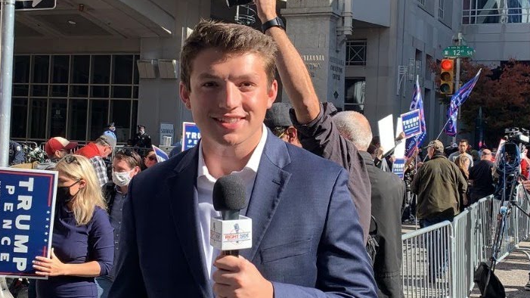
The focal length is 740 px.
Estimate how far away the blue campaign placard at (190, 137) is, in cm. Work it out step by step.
Edges: (187, 121), (187, 149)
True size ≈ 35.1 cm
Size in pixels = 149 - 121 = 28 px
Distance = focal length × true size / size in pixels = 740 × 35.1 / 28 = 927.6 cm
